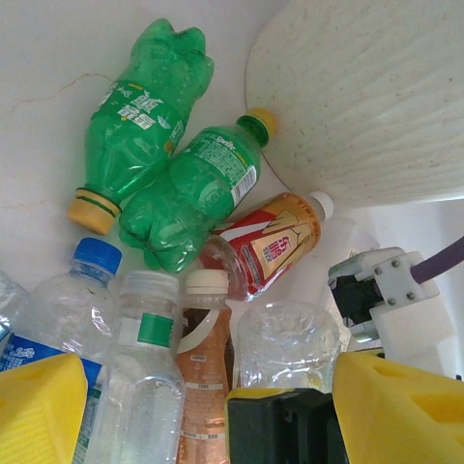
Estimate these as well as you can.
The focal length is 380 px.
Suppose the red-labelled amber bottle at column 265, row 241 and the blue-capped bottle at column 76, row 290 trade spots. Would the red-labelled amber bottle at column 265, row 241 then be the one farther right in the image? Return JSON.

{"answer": "no"}

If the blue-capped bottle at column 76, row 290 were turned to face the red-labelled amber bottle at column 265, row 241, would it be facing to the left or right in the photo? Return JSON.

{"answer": "right"}

